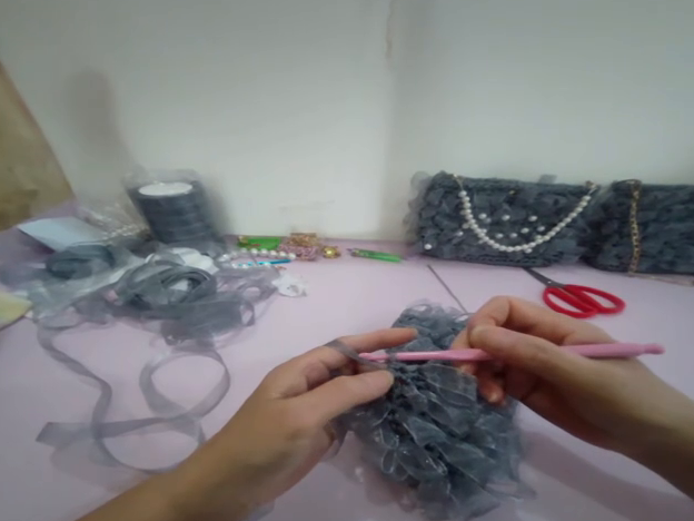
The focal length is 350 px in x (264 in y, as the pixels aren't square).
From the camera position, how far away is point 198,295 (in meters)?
0.39

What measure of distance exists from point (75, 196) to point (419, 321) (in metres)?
0.59

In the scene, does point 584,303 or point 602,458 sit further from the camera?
point 584,303

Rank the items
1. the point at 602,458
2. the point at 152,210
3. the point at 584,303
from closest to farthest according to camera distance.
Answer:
the point at 602,458 → the point at 584,303 → the point at 152,210

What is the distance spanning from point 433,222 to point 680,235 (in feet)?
1.01

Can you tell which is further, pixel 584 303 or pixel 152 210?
pixel 152 210

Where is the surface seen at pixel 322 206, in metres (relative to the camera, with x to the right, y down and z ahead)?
(-0.037, -0.099, 0.544)

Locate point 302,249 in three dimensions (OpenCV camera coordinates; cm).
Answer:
(-6.7, -1.9, 53.5)

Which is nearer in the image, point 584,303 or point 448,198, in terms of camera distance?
point 584,303

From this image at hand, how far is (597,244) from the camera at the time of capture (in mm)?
506

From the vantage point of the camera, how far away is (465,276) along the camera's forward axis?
1.618ft

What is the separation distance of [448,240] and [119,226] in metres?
0.50

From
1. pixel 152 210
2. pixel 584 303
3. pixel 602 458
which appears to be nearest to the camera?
pixel 602 458

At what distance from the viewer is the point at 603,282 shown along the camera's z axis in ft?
1.56

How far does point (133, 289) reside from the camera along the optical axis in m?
0.38

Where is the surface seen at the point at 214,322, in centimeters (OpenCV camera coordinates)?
(-14.5, 8.9, 36.2)

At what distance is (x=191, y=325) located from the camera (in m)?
0.35

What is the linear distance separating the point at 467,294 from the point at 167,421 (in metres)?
0.38

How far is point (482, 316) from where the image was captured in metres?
0.20

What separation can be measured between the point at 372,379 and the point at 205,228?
44.1cm

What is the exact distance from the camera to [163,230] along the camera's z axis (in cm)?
50.0

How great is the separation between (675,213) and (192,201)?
622 mm

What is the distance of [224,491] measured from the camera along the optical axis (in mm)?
125
